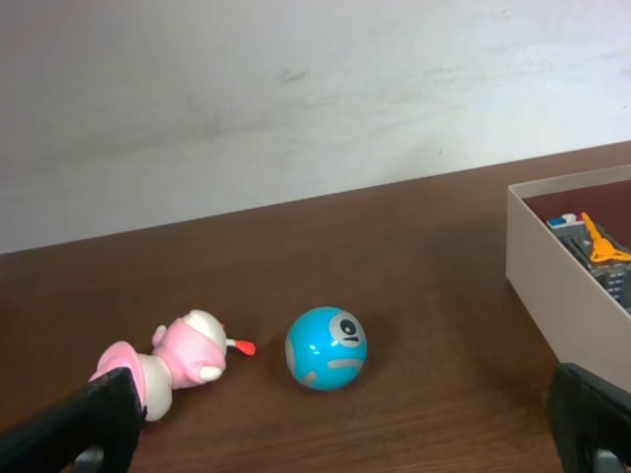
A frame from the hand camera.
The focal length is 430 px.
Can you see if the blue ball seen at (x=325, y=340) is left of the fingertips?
Yes.
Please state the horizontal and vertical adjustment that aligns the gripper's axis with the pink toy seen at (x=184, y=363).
Shift 12.3 centimeters left and 15.4 centimeters down.
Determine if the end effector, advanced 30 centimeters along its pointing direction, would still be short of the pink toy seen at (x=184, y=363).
No.
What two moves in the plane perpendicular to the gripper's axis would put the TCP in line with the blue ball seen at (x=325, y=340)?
Move 1.5 centimeters left and 11.7 centimeters down.
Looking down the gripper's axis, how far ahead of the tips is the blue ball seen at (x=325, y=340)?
15.7 centimeters in the pointing direction.
